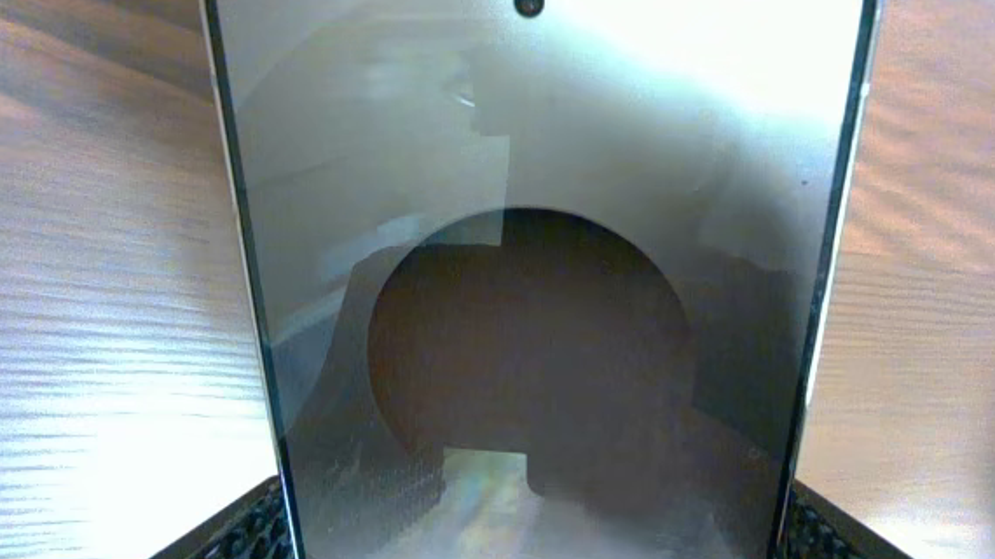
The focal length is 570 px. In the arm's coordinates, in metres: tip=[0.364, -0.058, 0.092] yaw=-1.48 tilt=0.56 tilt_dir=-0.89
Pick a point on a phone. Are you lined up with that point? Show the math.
Phone: at (545, 203)
Where the gripper would land: (543, 510)
Gap right in the picture: about -0.008 m
Gap up in the picture: about 0.050 m
Picture right, in the arm's axes = (cos(yaw), sin(yaw)) = (cos(-1.48), sin(-1.48)) = (0.091, -0.996)
Picture up, in the arm's axes = (-sin(yaw), cos(yaw)) = (0.996, 0.091)
Move = gap right * picture right + gap up * picture up = -0.008 * (0.091, -0.996) + 0.050 * (0.996, 0.091) = (0.049, 0.013) m
Goal = tip + move = (0.364, -0.058) + (0.049, 0.013) = (0.413, -0.045) m
Length of the move = sqrt(0.049^2 + 0.013^2) = 0.051 m
Lined up (within 0.02 m)? 0.051 >= 0.02, so no
